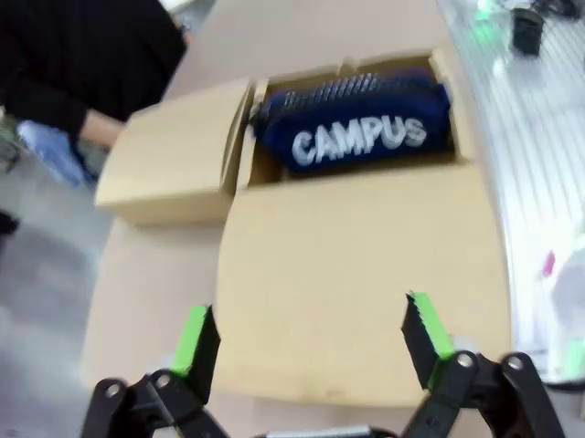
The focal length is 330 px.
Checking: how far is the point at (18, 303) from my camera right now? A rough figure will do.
1.85 metres.
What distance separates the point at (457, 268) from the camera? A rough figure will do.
0.23 metres.
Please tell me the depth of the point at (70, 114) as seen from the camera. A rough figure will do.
0.58 metres.
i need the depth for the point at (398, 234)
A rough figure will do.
0.26 metres.
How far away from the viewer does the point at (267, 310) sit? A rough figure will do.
0.27 metres.
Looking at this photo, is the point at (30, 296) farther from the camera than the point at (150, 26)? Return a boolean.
True
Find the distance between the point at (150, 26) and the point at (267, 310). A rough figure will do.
0.77 metres.
